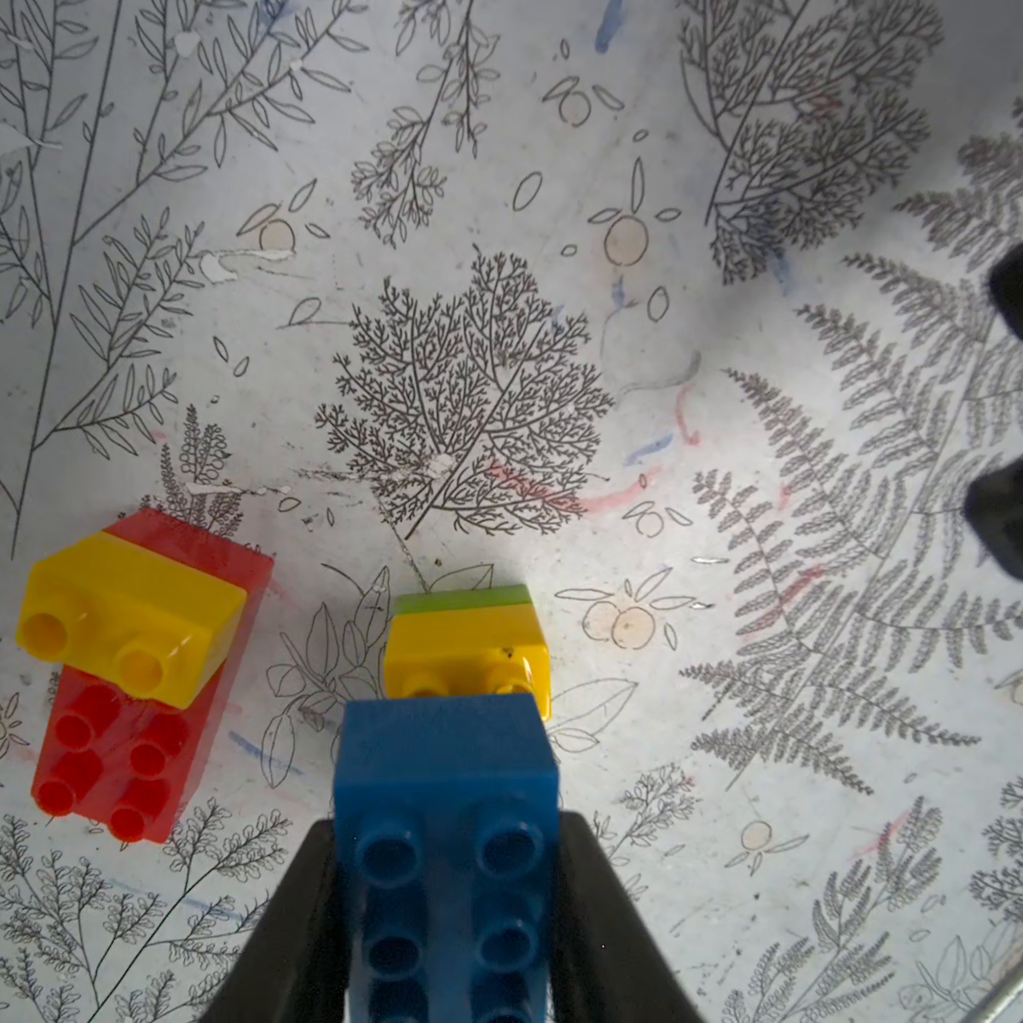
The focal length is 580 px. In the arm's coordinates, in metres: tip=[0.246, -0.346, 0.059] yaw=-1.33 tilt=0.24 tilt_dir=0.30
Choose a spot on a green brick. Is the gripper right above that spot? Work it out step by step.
Green brick: pixel (506, 594)
Spot straight below the gripper: (441, 841)
Offset right in the image ≈ 0.014 m
Offset up in the image ≈ 0.024 m
Image right, in the arm's axes = (cos(yaw), sin(yaw)) = (cos(-1.33), sin(-1.33)) = (0.238, -0.971)
Image up, in the arm's axes = (-sin(yaw), cos(yaw)) = (0.971, 0.238)
Move = offset right * image right + offset up * image up = 0.014 * (0.238, -0.971) + 0.024 * (0.971, 0.238) = (0.027, -0.008) m
Goal = tip + move = (0.246, -0.346) + (0.027, -0.008) = (0.273, -0.354) m
Length of the move = sqrt(0.027^2 + (-0.008)^2) = 0.028 m
Lined up (within 0.02 m)? 0.028 >= 0.02, so no
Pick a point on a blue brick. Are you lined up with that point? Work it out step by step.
Blue brick: pixel (449, 776)
Spot straight below the gripper: (441, 841)
Offset right in the image ≈ 0.001 m
Offset up in the image ≈ 0.020 m
Image right, in the arm's axes = (cos(yaw), sin(yaw)) = (cos(-1.33), sin(-1.33)) = (0.238, -0.971)
Image up, in the arm's axes = (-sin(yaw), cos(yaw)) = (0.971, 0.238)
Move = offset right * image right + offset up * image up = 0.001 * (0.238, -0.971) + 0.020 * (0.971, 0.238) = (0.020, 0.004) m
Goal = tip + move = (0.246, -0.346) + (0.020, 0.004) = (0.266, -0.342) m
Length of the move = sqrt(0.020^2 + 0.004^2) = 0.02040 m
Lined up (within 0.02 m)? 0.02040 >= 0.02, so no
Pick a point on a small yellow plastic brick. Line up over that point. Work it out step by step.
Small yellow plastic brick: pixel (477, 651)
Spot straight below the gripper: (441, 841)
Offset right in the image ≈ 0.006 m
Offset up in the image ≈ 0.022 m
Image right, in the arm's axes = (cos(yaw), sin(yaw)) = (cos(-1.33), sin(-1.33)) = (0.238, -0.971)
Image up, in the arm's axes = (-sin(yaw), cos(yaw)) = (0.971, 0.238)
Move = offset right * image right + offset up * image up = 0.006 * (0.238, -0.971) + 0.022 * (0.971, 0.238) = (0.023, -0.001) m
Goal = tip + move = (0.246, -0.346) + (0.023, -0.001) = (0.269, -0.347) m
Length of the move = sqrt(0.023^2 + (-0.001)^2) = 0.023 m
Lined up before moving (within 0.02 m)? 0.023 >= 0.02, so no
